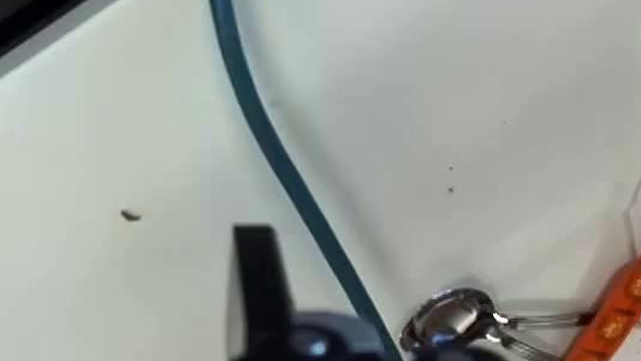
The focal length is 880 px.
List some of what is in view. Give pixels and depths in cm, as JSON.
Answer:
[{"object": "orange strip", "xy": [612, 332], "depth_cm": 39.9}]

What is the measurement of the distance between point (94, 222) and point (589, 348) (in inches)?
9.05

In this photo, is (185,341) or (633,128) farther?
(185,341)

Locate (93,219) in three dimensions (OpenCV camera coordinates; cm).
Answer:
(-9.6, 1.7, 40.2)

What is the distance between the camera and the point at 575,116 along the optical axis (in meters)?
0.37

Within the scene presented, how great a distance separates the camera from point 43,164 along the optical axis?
391 millimetres

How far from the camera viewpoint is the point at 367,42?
365 millimetres

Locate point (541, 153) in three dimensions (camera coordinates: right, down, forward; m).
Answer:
(0.096, -0.012, 0.375)

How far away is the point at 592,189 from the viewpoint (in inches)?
14.89

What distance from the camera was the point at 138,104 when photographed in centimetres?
38.0

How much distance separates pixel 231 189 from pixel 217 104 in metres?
0.04

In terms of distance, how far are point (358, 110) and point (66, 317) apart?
16.4cm

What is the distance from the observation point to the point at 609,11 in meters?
0.35

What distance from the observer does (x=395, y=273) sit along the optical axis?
1.336 ft

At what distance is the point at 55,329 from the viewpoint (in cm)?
42.6

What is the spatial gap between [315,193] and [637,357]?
174mm

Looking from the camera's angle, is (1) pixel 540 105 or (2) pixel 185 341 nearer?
(1) pixel 540 105
